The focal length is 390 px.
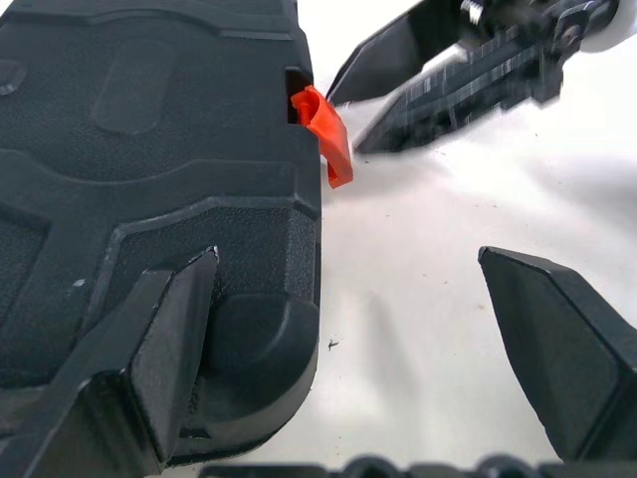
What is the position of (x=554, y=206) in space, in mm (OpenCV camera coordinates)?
(135, -20, 220)

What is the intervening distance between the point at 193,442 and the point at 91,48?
0.152 m

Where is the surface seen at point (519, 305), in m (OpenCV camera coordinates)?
(0.045, 0.014, 0.087)

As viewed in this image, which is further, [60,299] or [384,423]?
[384,423]

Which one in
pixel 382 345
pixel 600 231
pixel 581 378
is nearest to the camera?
pixel 581 378

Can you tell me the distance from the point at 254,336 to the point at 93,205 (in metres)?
0.062

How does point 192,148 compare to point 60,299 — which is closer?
point 60,299

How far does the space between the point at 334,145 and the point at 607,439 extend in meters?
0.124

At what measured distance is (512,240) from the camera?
7.92 inches

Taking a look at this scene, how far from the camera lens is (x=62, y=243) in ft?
0.337

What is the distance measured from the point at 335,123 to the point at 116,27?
102 millimetres

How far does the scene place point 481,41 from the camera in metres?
0.165

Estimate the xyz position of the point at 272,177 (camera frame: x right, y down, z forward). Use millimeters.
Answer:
(-14, -20, 122)

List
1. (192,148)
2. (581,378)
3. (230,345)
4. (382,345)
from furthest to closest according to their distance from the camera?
(382,345)
(192,148)
(230,345)
(581,378)

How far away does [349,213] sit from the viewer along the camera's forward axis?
7.85 inches

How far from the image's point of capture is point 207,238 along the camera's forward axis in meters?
0.106

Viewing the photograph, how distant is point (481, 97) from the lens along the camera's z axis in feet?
0.469

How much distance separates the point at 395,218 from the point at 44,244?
5.89 inches

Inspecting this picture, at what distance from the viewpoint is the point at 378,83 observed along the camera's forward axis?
0.186 metres

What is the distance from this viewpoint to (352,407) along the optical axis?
5.66 inches

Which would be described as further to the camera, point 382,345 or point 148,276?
point 382,345

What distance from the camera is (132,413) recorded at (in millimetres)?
62
